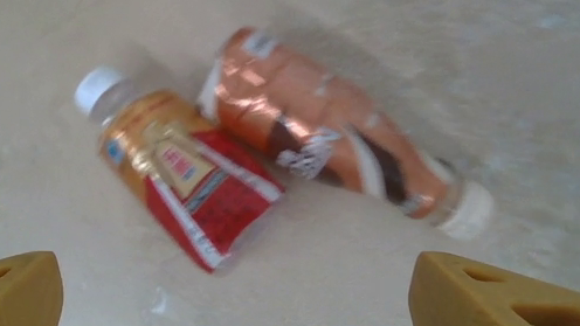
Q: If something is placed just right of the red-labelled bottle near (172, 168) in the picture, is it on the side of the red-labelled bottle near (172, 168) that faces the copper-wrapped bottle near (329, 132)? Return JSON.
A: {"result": "yes"}
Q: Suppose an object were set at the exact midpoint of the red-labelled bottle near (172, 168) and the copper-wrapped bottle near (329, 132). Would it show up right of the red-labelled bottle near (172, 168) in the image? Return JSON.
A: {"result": "yes"}
